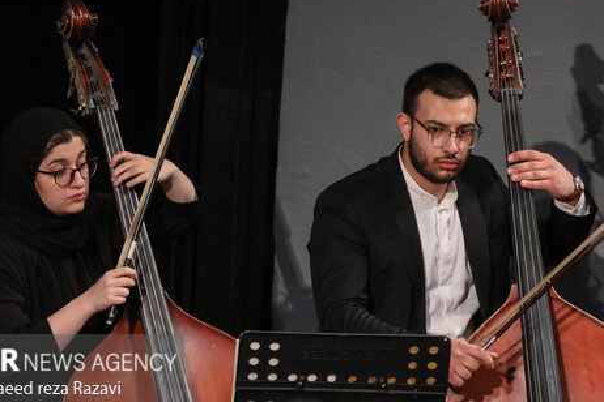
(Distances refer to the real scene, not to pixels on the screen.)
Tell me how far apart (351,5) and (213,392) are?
90.8 inches

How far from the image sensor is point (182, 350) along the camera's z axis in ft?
15.7

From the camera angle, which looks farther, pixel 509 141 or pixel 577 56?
pixel 577 56

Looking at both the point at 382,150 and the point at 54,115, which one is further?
the point at 382,150

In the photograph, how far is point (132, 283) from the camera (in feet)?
15.1

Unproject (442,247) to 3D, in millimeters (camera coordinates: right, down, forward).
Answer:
(365, 121, 5566)

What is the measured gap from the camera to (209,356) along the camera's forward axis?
190 inches

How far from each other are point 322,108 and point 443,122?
141 cm

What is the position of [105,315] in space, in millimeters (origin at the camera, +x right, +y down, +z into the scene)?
(-458, 266, 4983)

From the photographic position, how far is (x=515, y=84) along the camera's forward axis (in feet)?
17.5

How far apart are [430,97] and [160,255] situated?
1289 millimetres

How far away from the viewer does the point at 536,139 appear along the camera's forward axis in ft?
21.7

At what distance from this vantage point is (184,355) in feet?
15.7

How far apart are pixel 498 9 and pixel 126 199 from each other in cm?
113

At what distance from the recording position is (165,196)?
5.49 metres

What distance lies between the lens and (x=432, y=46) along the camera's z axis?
673 cm

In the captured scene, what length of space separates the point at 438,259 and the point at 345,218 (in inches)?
10.4

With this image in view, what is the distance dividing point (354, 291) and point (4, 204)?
903 millimetres

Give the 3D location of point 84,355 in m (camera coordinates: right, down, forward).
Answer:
(-0.50, 0.36, 4.91)

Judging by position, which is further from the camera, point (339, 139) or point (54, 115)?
point (339, 139)

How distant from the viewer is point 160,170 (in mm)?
4883
